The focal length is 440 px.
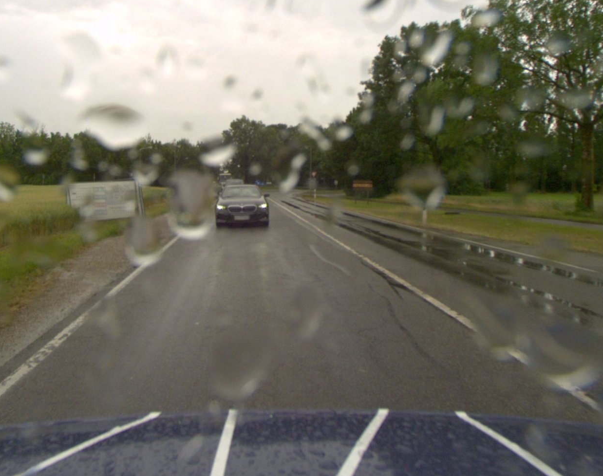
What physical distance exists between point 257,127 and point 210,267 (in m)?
66.6

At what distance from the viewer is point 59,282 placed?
7.45 meters

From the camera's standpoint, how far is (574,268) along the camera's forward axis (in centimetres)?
967

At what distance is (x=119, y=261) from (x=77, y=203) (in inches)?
401

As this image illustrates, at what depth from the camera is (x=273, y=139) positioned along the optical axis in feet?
248

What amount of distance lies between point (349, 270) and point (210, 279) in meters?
2.54

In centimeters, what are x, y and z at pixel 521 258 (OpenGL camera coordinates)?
(469, -39, -1069)

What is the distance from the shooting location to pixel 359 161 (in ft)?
152

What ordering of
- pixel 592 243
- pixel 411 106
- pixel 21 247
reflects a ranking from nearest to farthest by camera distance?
pixel 21 247 < pixel 592 243 < pixel 411 106

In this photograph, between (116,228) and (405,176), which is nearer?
(116,228)

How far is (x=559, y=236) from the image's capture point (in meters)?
15.6

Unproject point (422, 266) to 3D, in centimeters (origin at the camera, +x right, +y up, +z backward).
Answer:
(223, -51, -910)

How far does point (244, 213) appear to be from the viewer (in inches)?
598

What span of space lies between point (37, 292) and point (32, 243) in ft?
25.5

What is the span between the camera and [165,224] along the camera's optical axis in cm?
1928

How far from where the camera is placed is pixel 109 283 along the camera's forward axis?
7391 mm

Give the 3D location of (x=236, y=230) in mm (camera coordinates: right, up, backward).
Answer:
(-2279, 244, -14798)

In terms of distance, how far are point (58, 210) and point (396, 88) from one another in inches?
1051

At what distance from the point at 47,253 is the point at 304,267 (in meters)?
5.82

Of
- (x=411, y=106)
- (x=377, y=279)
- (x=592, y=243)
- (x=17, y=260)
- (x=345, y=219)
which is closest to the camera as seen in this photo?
(x=377, y=279)

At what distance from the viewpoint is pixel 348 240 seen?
40.9ft

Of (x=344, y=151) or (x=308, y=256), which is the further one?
(x=344, y=151)
